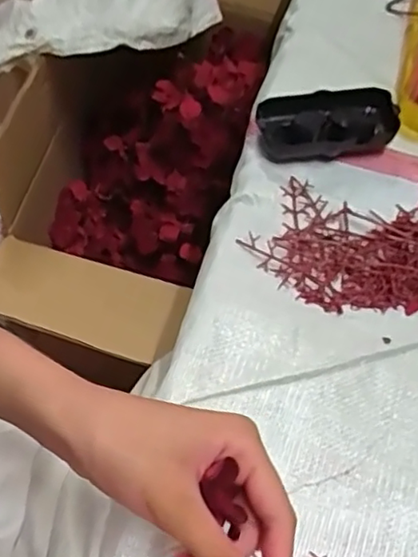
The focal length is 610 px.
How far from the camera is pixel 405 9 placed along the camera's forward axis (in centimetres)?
62.4

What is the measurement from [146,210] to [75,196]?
126 millimetres

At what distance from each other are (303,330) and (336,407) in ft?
0.19

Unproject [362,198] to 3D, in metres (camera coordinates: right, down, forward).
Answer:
(0.117, -0.059, 0.492)

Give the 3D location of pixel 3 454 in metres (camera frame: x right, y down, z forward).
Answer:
(-0.130, 0.111, 0.364)

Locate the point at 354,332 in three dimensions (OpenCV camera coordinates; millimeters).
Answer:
(101, 39, 434)

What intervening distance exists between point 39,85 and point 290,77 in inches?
11.78

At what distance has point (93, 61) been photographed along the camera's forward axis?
73.0 centimetres

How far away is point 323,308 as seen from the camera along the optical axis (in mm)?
447

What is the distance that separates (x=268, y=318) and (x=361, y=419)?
0.306ft

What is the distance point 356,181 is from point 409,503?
0.25 metres

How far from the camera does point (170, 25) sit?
79.0cm

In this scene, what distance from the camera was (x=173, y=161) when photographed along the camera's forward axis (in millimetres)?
821

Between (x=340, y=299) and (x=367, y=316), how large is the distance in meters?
0.02

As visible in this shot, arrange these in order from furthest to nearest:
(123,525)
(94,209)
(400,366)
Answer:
1. (94,209)
2. (400,366)
3. (123,525)

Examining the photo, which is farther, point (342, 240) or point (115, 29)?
point (115, 29)

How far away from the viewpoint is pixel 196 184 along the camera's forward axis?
793 millimetres

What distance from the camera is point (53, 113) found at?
0.76m

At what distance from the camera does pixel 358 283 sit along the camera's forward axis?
1.498 feet

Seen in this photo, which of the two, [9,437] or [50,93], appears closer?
[9,437]

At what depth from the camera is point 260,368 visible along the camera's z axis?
405 mm

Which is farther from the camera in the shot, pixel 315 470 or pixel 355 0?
pixel 355 0

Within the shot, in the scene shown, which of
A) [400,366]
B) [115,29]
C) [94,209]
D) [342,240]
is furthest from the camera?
[94,209]
